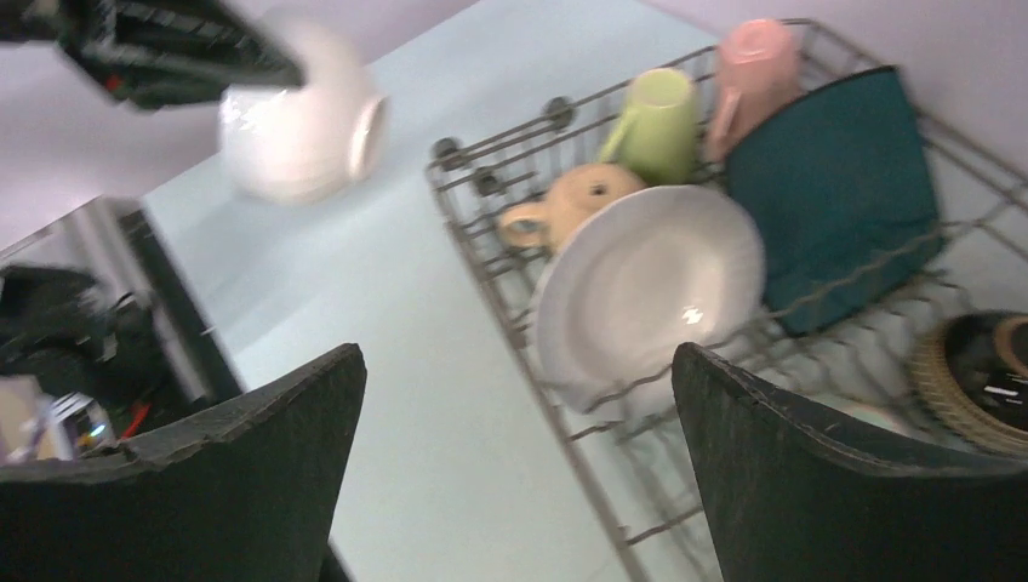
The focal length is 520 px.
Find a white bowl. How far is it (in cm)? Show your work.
Position in the image: (651, 284)
Edges: (533, 341), (754, 226)
Size in pixels = sqrt((754 - 533)^2 + (341 - 226)^2) = 249 px
Real size: about 17.1 cm
Distance = focal length * real size / size in pixels = 520 * 17.1 / 249 = 35.7 cm
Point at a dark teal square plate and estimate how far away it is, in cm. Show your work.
Position in the image: (829, 178)
Edges: (802, 96), (871, 300)
Size in pixels = sqrt((871 - 802)^2 + (300 - 96)^2) = 215 px
Real size: about 17.8 cm
Distance = focal length * real size / size in pixels = 520 * 17.8 / 215 = 43.1 cm
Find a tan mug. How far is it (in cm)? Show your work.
Position in the image: (537, 223)
Edges: (512, 245), (620, 166)
Size in pixels = sqrt((620 - 512)^2 + (245 - 166)^2) = 134 px
Real size: about 12.3 cm
Distance = focal length * real size / size in pixels = 520 * 12.3 / 134 = 47.7 cm
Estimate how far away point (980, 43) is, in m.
0.474
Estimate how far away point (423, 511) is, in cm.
41.3
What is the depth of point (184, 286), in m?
0.572
